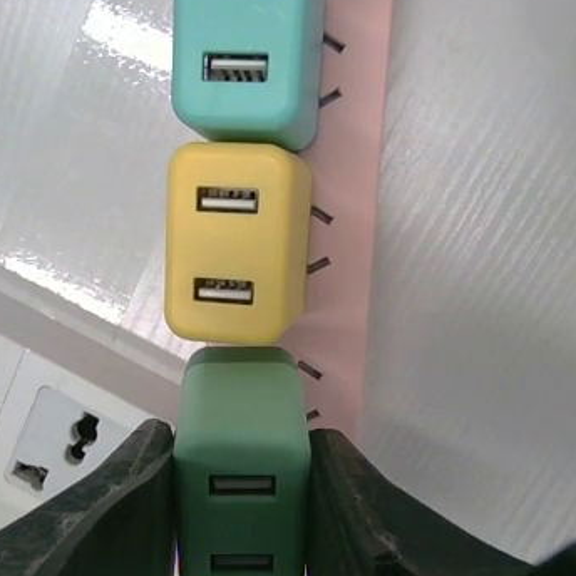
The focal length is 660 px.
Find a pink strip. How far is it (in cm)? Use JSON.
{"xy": [327, 342], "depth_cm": 17.7}
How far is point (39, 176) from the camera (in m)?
0.20
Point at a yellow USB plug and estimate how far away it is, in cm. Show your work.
Pixel: (236, 195)
Edge pixels: (234, 342), (242, 144)
Size in the image = sqrt((242 - 234)**2 + (342 - 144)**2) = 198 px
True size ~ 3.9 cm
Depth = focal length * true size / size in the image = 660 * 3.9 / 198 = 13.0 cm
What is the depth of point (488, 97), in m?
0.18
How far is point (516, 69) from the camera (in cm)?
18.2
